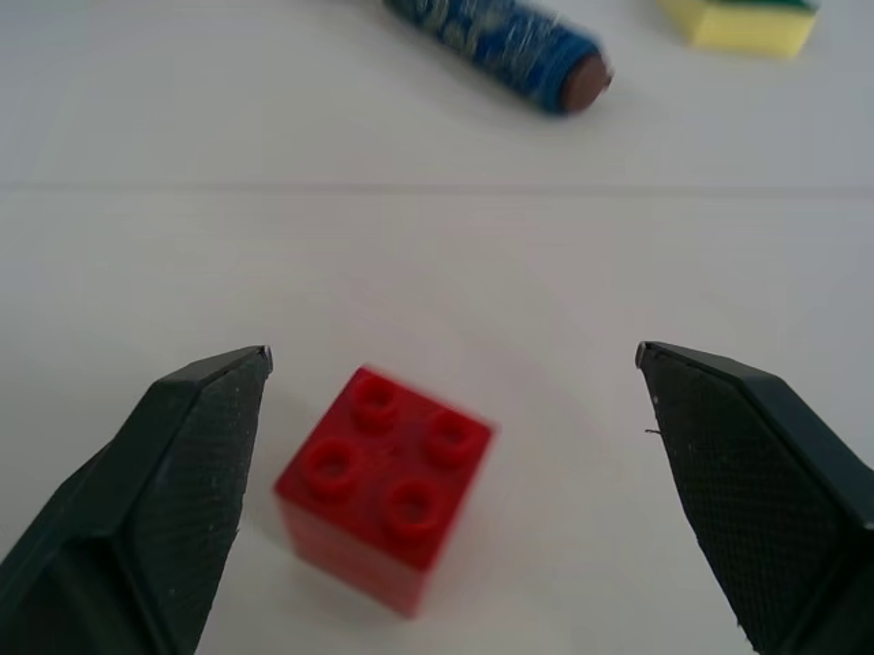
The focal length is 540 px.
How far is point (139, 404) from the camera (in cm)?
6.9
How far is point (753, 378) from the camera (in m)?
0.073
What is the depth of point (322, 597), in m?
0.114
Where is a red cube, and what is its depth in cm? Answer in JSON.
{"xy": [387, 483], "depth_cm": 10.4}
